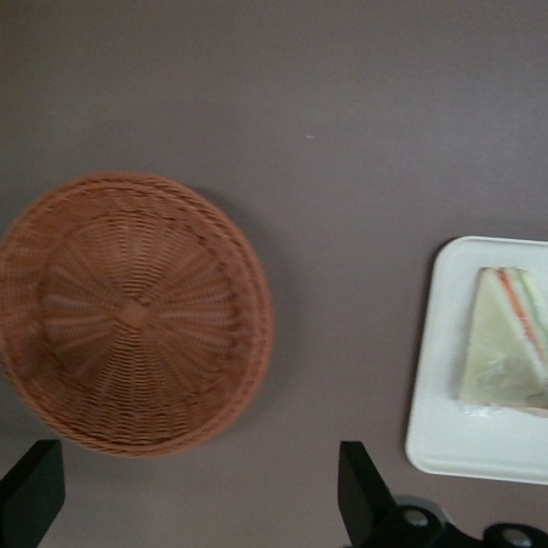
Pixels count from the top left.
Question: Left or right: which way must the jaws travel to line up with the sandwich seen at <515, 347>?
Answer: right

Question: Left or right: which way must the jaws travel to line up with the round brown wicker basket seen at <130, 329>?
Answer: left

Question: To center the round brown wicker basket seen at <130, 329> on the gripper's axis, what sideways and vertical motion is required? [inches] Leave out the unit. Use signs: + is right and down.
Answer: -4.1, 1.6

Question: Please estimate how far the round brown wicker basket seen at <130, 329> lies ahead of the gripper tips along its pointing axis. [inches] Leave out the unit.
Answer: 13.7

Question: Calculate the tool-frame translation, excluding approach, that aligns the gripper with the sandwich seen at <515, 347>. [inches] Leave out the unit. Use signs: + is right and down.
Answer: 12.0, 2.2

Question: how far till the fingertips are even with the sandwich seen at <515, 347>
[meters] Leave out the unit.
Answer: 0.322

